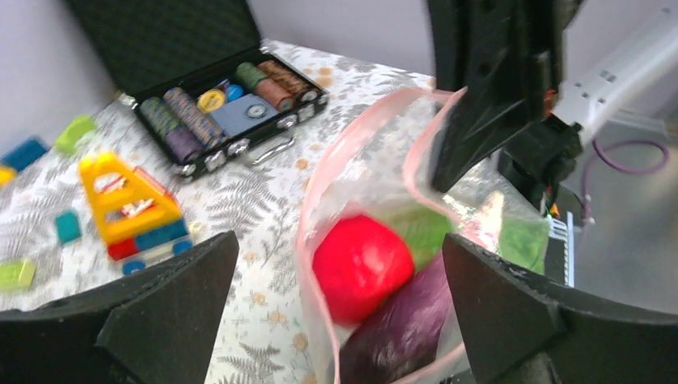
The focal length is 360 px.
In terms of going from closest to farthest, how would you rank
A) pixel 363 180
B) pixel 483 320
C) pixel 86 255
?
1. pixel 483 320
2. pixel 363 180
3. pixel 86 255

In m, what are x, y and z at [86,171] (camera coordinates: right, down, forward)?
(-0.257, -0.020, 0.359)

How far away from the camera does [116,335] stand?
0.072m

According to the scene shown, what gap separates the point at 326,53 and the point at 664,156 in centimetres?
67.6

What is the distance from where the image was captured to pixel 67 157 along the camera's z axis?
605mm

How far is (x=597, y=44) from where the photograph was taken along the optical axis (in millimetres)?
627

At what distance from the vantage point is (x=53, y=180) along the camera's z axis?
1.880 ft

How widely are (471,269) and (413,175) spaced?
0.362ft

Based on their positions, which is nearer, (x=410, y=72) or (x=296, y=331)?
(x=296, y=331)

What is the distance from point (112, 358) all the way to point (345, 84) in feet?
2.351

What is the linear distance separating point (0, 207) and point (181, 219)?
1.031ft

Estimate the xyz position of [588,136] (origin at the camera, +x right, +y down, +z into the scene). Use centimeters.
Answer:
(30.1, -6.7, 41.9)

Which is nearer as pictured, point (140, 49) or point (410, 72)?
point (140, 49)

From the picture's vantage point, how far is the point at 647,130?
2.107 ft

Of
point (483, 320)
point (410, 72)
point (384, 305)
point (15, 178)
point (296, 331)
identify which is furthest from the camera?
point (410, 72)

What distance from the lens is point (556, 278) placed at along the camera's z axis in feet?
1.504

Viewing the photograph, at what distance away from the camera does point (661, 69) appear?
0.390 metres

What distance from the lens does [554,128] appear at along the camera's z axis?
0.425 m

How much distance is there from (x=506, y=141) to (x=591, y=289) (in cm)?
34.3

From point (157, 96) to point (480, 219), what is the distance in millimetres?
625

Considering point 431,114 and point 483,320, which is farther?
point 431,114

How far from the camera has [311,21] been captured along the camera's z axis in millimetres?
814

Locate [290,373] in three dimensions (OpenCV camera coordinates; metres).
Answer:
(-0.054, 0.203, 0.392)
